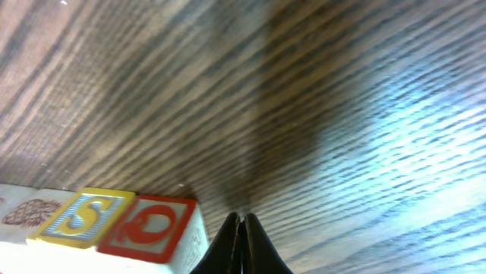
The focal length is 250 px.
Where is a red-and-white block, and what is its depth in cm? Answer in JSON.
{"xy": [156, 236], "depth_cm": 9.0}
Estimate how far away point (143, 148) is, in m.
0.10
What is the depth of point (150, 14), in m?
0.07
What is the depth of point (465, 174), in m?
0.07
